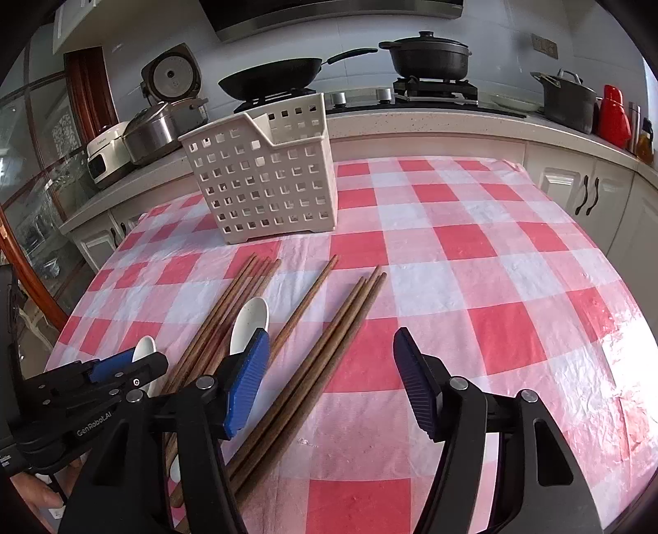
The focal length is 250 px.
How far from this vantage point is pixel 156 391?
0.518 ft

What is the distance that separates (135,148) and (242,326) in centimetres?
83.8

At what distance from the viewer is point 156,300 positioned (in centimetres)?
24.5

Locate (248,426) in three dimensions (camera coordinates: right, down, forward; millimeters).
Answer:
(-53, 100, 136)

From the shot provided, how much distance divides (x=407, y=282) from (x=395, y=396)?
0.099 m

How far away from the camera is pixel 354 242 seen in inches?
10.23

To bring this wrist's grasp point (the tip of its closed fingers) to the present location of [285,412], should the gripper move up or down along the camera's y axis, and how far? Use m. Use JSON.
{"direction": "down", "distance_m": 0.049}

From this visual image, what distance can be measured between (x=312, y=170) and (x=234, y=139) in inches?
3.30

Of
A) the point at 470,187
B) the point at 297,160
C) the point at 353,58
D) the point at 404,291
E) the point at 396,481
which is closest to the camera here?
the point at 396,481

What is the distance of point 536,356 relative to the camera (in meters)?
0.131

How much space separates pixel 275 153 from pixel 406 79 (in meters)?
0.600

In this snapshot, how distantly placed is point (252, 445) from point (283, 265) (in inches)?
6.73

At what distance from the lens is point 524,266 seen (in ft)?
0.637

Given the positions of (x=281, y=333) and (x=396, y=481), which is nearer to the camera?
(x=396, y=481)

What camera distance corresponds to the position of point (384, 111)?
15.62 inches

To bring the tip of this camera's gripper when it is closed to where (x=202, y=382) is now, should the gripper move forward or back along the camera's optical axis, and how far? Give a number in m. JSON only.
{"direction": "back", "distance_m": 0.055}

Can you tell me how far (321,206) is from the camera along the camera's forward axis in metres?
0.260

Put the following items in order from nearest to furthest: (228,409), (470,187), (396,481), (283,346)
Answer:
1. (228,409)
2. (396,481)
3. (283,346)
4. (470,187)

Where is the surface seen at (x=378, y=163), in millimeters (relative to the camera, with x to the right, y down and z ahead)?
(89, -199, 431)

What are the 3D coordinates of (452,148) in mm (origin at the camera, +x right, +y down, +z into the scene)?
(239, -241, 414)

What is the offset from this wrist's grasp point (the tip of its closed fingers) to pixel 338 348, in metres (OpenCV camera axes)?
(0.004, 0.016, 0.039)

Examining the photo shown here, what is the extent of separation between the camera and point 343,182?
1.262 feet

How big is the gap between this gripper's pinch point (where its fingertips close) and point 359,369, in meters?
0.044

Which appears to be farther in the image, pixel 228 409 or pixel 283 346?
pixel 283 346

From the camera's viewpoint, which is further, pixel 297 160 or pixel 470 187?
pixel 470 187

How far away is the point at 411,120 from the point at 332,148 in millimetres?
157

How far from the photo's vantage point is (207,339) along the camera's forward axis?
0.635 feet
